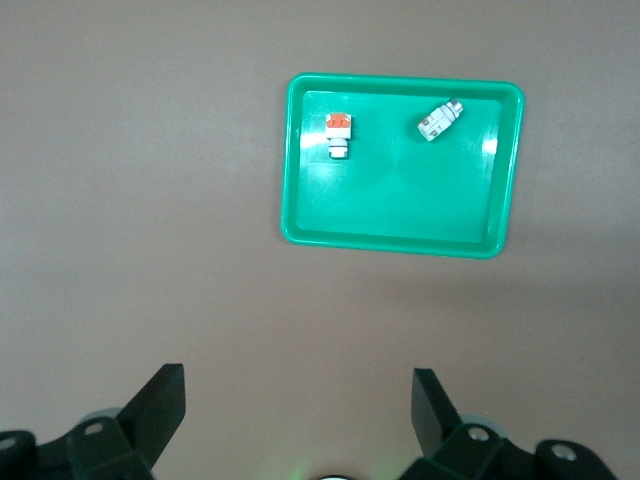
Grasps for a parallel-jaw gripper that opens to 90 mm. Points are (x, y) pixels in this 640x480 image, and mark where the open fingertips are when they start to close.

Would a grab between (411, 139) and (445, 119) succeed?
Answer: No

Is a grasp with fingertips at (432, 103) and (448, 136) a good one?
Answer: Yes

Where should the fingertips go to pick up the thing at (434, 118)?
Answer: [[428, 107], [448, 134]]

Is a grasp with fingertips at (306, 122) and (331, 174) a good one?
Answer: No

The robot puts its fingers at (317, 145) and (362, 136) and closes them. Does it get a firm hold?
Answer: Yes

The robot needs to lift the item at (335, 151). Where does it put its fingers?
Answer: [[320, 136], [357, 136]]

